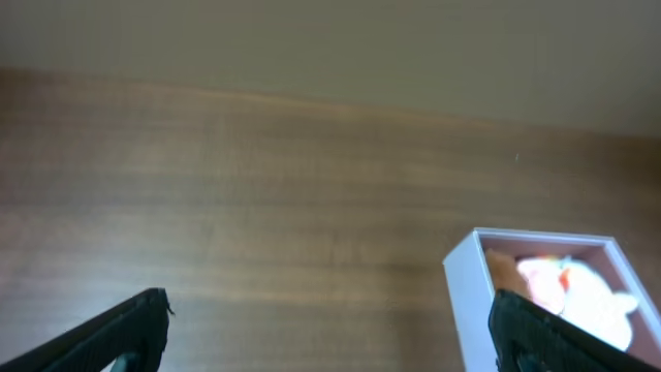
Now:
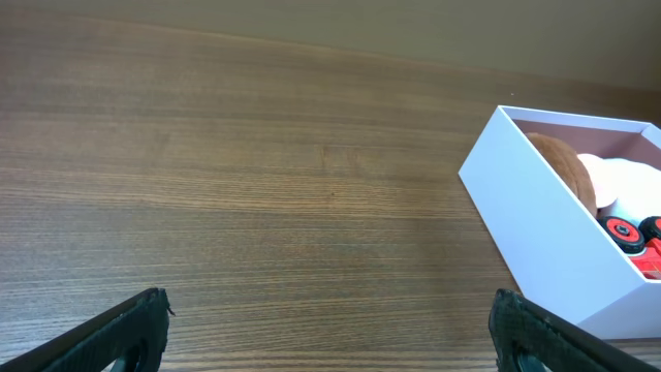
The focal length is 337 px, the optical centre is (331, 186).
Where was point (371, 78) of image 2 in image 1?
[383, 145]
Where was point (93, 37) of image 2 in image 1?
[149, 112]
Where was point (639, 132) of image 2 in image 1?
[601, 246]
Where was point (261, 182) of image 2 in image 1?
[282, 274]
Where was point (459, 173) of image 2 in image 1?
[443, 263]
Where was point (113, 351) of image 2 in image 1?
on the gripper
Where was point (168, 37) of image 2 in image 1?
[209, 106]
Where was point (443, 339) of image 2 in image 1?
out of view
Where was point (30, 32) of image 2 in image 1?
[102, 111]
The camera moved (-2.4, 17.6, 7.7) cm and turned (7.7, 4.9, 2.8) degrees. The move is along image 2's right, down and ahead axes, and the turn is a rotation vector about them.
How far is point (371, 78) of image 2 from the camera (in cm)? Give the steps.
Same point in image 1: (383, 145)
Lens distortion: small
Without the rotation = (383, 145) rotated by (-7.7, -4.9, -2.8) degrees = (353, 189)
Shift in y = 189 − 78 = 111 px
Pixels from centre = 189 − 186 = 3 px
Depth = (focal length × move down − pixels from centre × move ahead) ÷ shift = (337 × 17.6 − 3 × 7.7) ÷ 111 = (5931.2 − 23.1) ÷ 111 = 5908.1 ÷ 111 = 53.2 cm
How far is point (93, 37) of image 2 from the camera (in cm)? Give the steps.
Same point in image 1: (149, 112)
Lens distortion: small
Without the rotation = (149, 112) rotated by (-7.7, -4.9, -2.8) degrees = (111, 166)
Shift in y = 166 − 37 = 129 px
Pixels from centre = 166 − 186 = -20 px
Depth = (focal length × move down − pixels from centre × move ahead) ÷ shift = (337 × 17.6 − (-20) × 7.7) ÷ 129 = (5931.2 − (-154)) ÷ 129 = 6085.2 ÷ 129 = 47.2 cm
